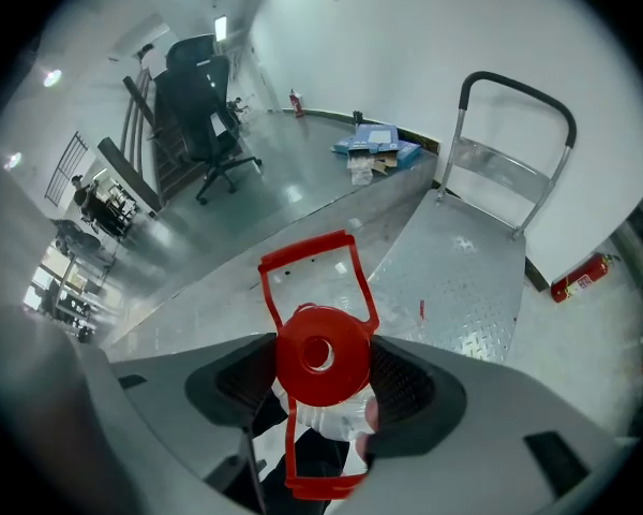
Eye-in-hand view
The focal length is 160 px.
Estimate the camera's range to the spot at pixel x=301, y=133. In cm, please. 151.3 cm
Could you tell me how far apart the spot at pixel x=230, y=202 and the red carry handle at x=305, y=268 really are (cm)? 73.3 cm
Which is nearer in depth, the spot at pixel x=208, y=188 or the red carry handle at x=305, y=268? the red carry handle at x=305, y=268
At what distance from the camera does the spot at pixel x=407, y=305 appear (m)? 0.537 m
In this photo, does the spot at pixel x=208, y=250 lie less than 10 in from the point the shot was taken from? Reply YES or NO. NO
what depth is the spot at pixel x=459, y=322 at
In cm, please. 44.9 cm
